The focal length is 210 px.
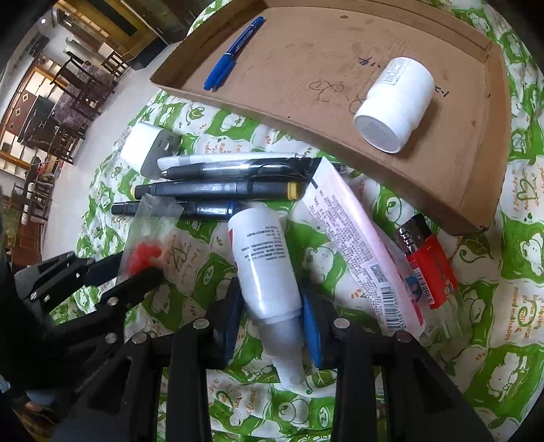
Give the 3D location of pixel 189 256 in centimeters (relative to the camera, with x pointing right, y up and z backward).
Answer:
(-5.9, -2.0, -14.1)

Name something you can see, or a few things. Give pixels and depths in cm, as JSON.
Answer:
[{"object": "red lighter", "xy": [428, 269], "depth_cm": 8.0}, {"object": "pink tube", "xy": [360, 252], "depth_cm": 9.1}, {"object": "white squeeze bottle", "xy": [265, 258], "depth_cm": 10.0}]

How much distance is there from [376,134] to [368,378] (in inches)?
4.28

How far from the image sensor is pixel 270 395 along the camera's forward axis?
0.097 metres

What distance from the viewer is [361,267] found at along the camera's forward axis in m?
0.095

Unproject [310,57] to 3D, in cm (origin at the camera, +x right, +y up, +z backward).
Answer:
(3.3, 14.1, -12.8)

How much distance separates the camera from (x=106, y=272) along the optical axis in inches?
4.92

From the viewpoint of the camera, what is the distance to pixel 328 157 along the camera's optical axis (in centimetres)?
11.9

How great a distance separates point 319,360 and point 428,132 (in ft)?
0.456

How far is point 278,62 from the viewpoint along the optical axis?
13.9cm

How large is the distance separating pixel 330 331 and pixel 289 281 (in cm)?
3.3

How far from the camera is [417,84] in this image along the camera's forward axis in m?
0.070

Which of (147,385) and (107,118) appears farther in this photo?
(107,118)

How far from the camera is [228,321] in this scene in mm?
80

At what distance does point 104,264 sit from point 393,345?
18.8 centimetres

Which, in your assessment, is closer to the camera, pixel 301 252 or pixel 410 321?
pixel 410 321

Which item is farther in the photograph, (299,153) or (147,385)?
(299,153)

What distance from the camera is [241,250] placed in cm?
10.4
